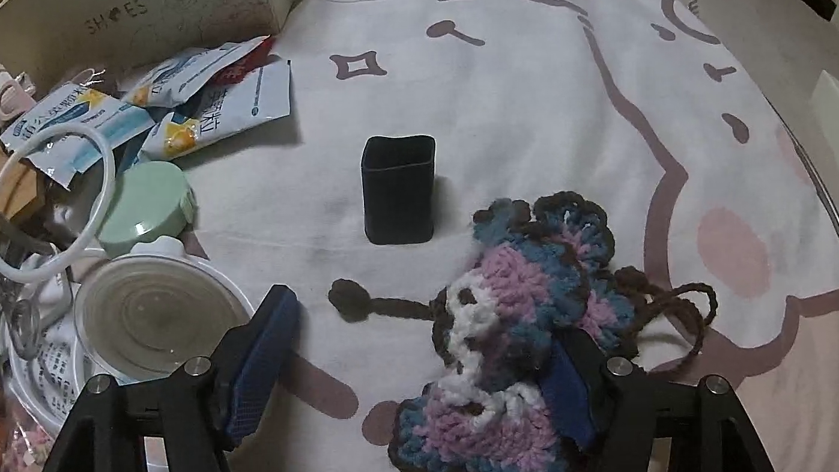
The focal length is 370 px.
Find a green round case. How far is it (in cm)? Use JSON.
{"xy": [148, 209], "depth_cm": 11.9}
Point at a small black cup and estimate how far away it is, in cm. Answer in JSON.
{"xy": [398, 197], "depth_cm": 11.8}
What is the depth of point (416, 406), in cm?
9.0
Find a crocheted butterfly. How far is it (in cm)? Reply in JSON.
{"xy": [520, 323], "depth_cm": 8.4}
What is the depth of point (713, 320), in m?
0.098
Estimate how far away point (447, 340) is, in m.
0.092
